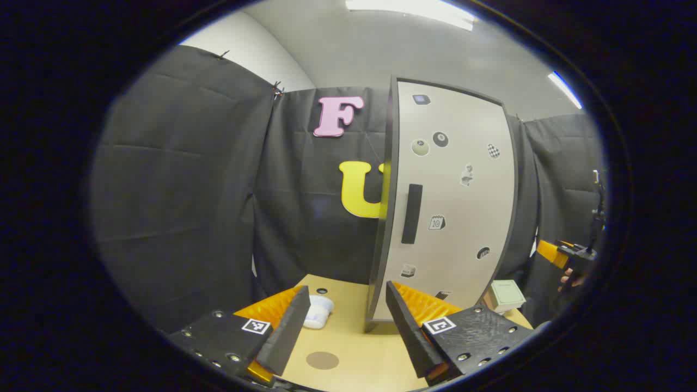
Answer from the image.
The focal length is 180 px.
The spot at pixel x=442, y=174: less than 67 cm from camera?
A. No
B. Yes
B
Check the photo: how much farther is the spot at pixel x=361, y=239 than the spot at pixel x=448, y=247?
A. 53.4 cm
B. 77.4 cm
A
Can you tell how far the spot at pixel x=243, y=213 is from the camera?
A. 151.0 cm
B. 270.3 cm
C. 84.3 cm
D. 47.1 cm
C
Quick one: depth of the spot at pixel x=258, y=168?
A. 440.4 cm
B. 203.5 cm
C. 94.0 cm
D. 953.5 cm
C
